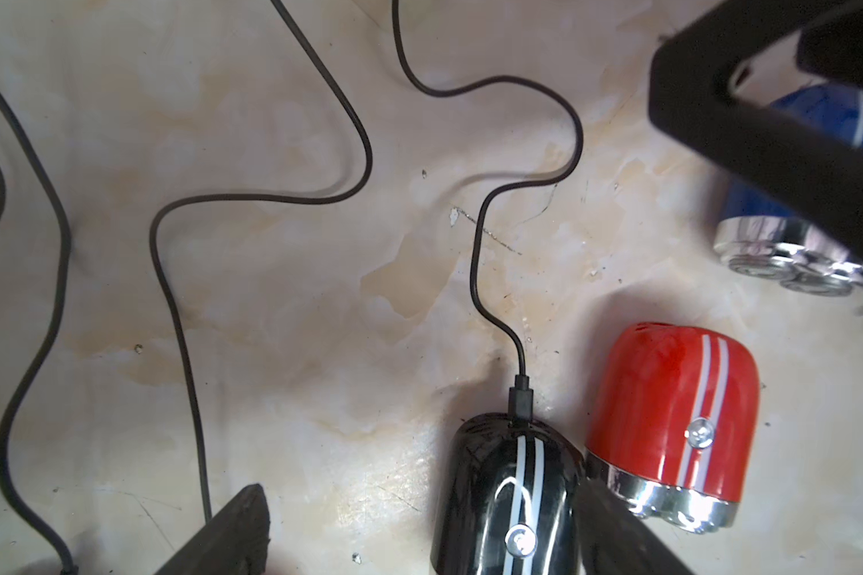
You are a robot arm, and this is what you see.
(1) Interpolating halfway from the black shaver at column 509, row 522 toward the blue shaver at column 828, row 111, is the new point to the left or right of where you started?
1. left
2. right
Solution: 2
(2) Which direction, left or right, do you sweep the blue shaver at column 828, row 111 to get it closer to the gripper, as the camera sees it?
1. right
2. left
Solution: 2
